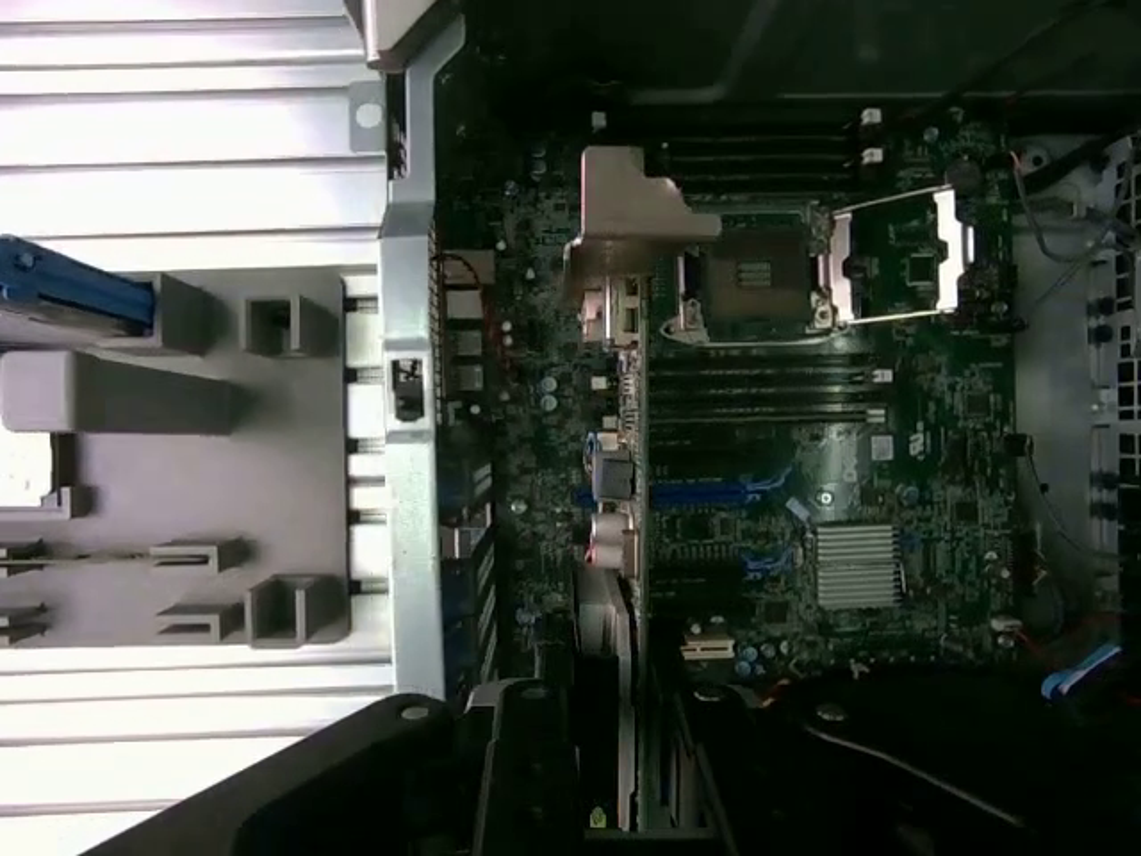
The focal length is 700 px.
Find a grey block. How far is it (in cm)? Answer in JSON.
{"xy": [54, 391], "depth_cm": 24.8}
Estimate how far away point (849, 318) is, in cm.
36.5
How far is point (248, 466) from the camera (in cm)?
38.9
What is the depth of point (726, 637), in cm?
37.0
